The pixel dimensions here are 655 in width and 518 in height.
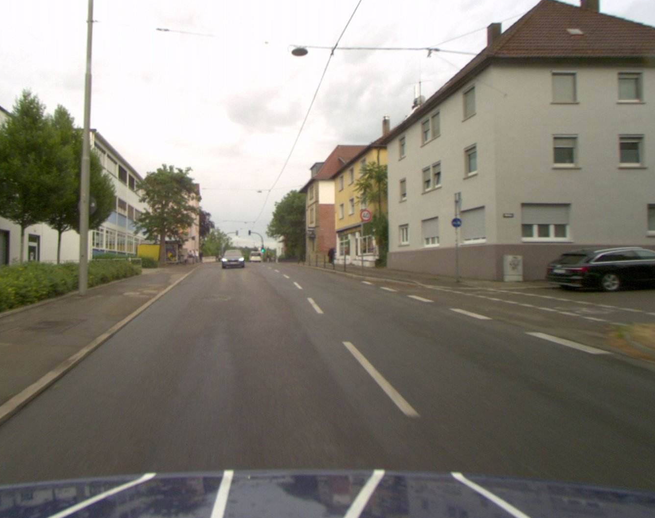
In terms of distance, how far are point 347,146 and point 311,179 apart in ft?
23.8

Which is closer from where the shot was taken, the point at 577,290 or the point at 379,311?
the point at 379,311

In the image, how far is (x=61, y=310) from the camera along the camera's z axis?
9.83m

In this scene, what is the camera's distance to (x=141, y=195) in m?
49.4

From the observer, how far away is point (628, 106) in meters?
22.3

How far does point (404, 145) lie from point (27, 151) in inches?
912

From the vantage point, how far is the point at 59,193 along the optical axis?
15.6 meters

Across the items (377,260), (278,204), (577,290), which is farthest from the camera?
(278,204)

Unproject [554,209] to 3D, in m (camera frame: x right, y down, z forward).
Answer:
(9.22, -2.16, 21.60)

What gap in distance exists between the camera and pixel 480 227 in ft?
73.7

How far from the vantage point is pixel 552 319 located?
37.6 ft

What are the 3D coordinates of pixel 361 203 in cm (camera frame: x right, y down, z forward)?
(239, -471, 3931)

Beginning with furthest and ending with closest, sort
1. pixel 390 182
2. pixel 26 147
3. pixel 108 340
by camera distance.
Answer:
pixel 390 182 → pixel 26 147 → pixel 108 340

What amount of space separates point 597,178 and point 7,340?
75.2ft

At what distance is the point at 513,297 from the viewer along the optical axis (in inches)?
632

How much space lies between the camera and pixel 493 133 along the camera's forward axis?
21.1 metres

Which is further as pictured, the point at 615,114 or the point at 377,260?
the point at 377,260

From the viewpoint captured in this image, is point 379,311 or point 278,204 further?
point 278,204

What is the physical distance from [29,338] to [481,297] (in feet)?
43.6

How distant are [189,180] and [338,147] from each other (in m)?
28.4

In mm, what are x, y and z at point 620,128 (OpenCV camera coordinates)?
(11976, -5605, 22128)

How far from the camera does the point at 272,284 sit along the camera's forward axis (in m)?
18.4

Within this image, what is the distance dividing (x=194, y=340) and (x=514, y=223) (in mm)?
17044
